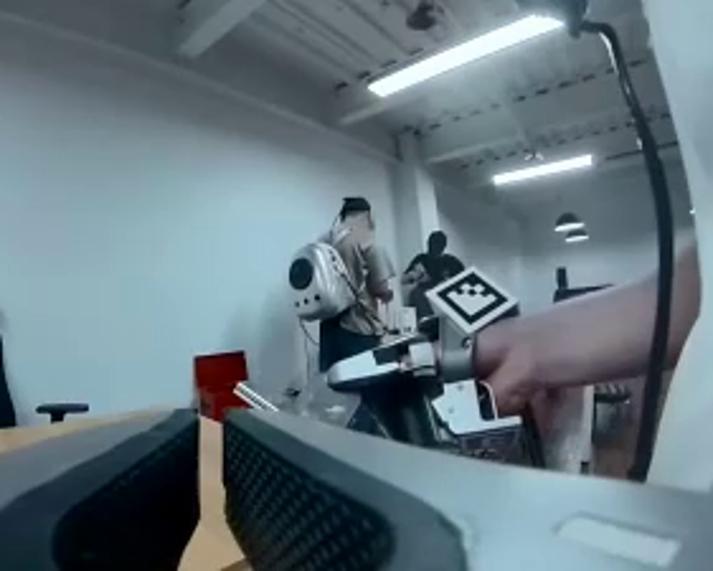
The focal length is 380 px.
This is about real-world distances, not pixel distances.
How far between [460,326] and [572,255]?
4377 mm

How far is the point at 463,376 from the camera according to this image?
0.366m

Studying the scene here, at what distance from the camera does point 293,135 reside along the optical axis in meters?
2.312

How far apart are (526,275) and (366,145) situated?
242.4 cm

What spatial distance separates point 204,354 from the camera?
180.0 cm

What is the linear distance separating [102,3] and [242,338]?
5.982ft

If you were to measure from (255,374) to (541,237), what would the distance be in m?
3.458

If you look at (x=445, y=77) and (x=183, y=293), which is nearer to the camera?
(x=183, y=293)

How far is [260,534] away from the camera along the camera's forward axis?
9.7 centimetres

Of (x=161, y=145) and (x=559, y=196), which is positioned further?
(x=559, y=196)

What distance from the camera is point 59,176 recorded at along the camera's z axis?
1150 millimetres

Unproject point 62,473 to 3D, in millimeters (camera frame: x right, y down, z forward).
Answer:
(-57, 42, 62)

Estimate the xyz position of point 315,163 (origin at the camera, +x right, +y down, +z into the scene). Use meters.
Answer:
(-0.247, -0.813, 2.509)

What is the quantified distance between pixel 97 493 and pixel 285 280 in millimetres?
2244

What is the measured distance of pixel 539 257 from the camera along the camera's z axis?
4.261 meters

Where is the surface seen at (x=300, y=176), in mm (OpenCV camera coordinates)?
(-334, -692, 2379)

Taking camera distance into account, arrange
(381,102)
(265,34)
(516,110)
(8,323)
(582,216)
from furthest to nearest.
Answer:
(582,216) > (516,110) > (381,102) > (265,34) > (8,323)

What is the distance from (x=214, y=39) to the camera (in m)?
1.479

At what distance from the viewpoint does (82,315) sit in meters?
1.274

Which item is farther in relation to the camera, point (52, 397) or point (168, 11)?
point (168, 11)

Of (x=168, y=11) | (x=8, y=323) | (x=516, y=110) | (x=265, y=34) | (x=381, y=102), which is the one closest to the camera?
(x=8, y=323)

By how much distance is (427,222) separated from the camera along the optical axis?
3.460 metres

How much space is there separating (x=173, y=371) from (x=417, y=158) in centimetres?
271.8
